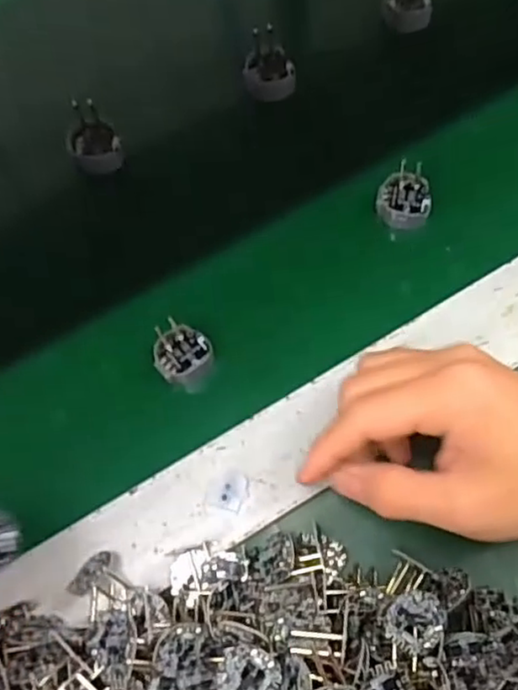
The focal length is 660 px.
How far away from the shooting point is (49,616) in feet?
0.977

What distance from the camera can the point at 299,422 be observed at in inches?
12.87

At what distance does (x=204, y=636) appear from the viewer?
0.261 metres

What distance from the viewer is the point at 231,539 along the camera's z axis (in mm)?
306

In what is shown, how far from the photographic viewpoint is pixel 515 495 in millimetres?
247

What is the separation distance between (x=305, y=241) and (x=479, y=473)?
0.614 ft

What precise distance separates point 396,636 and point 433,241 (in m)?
0.221

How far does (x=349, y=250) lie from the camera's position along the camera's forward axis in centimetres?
38.6

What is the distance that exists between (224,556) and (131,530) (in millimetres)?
46

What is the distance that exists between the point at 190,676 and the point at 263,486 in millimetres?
97

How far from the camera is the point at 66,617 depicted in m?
0.299

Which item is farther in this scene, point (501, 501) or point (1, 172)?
point (1, 172)

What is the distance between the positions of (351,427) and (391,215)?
0.155 metres

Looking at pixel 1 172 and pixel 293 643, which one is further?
pixel 1 172

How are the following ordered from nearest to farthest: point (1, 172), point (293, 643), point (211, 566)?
point (293, 643) < point (211, 566) < point (1, 172)

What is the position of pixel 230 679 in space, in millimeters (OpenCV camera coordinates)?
(-11, 126, 235)

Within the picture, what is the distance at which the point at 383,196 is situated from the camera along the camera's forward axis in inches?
14.72

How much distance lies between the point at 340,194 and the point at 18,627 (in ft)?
0.904

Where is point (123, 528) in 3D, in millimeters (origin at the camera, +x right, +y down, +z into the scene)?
(-64, 87, 314)

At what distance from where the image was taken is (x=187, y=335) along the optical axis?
1.166ft

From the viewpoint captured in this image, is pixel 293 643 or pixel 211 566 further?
pixel 211 566

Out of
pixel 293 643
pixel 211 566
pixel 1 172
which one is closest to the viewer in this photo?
pixel 293 643

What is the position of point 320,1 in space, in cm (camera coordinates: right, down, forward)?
(6.5, -32.2, 70.5)
